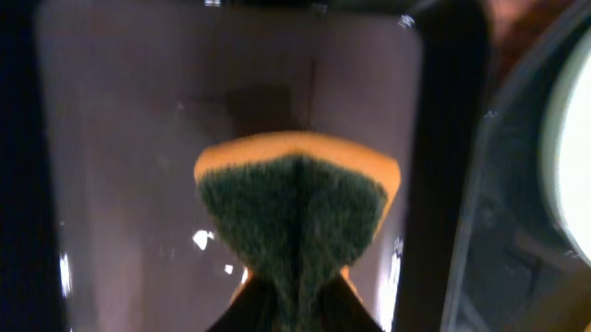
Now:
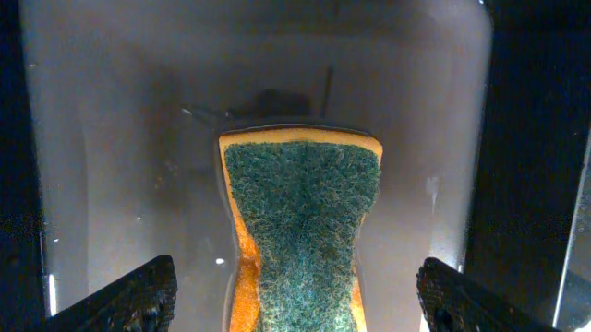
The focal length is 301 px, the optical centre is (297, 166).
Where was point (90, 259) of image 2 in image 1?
[93, 237]
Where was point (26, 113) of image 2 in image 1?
[36, 117]
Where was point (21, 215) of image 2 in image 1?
[35, 201]
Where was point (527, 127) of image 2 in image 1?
[445, 128]
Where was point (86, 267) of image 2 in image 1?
[89, 244]
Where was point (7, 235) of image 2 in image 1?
[26, 217]
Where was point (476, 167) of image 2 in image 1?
[413, 159]
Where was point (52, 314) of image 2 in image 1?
[61, 282]
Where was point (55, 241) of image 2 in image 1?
[63, 222]
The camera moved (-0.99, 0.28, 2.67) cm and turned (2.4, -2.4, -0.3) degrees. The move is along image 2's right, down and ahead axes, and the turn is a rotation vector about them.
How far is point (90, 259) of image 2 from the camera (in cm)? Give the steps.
In image 1: (93, 237)
Lens distortion: small
With the camera's turn undone = (93, 237) rotated by (-2.4, 2.4, 0.3) degrees = (108, 247)
Disparity in x = 108 − 90 = 18 px
Pixels from centre = 108 − 297 = -189 px
Depth = (focal length × move right − pixels from centre × move ahead) ÷ disparity = (301 × (-0.99) − (-189) × 2.67) ÷ 18 = (-297.99 − (-504.63)) ÷ 18 = 206.64 ÷ 18 = 11.5 cm
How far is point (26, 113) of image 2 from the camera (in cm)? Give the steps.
In image 1: (36, 117)
Lens distortion: small
With the camera's turn undone = (36, 117) rotated by (-2.4, 2.4, 0.3) degrees = (59, 130)
Disparity in x = 59 − 26 = 33 px
Pixels from centre = 59 − 297 = -238 px
Depth = (focal length × move right − pixels from centre × move ahead) ÷ disparity = (301 × (-0.99) − (-238) × 2.67) ÷ 33 = (-297.99 − (-635.46)) ÷ 33 = 337.47 ÷ 33 = 10.2 cm
